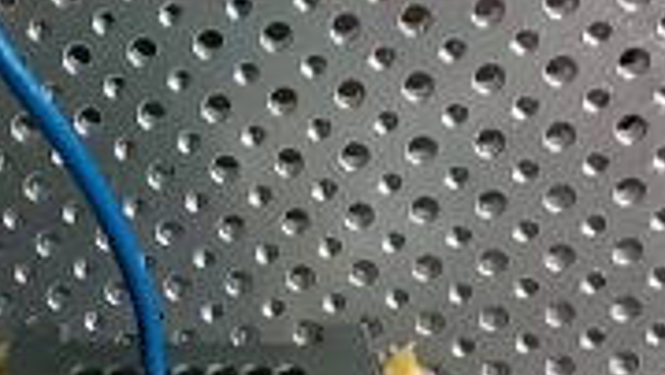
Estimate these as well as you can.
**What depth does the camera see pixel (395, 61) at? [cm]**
33.8 centimeters

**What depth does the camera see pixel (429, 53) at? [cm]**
33.7 centimeters

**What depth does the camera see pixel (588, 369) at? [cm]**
38.1 centimeters

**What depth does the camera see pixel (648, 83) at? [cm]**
34.4 centimeters

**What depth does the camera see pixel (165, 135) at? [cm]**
34.3 centimeters

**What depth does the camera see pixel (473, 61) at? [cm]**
33.9 centimeters

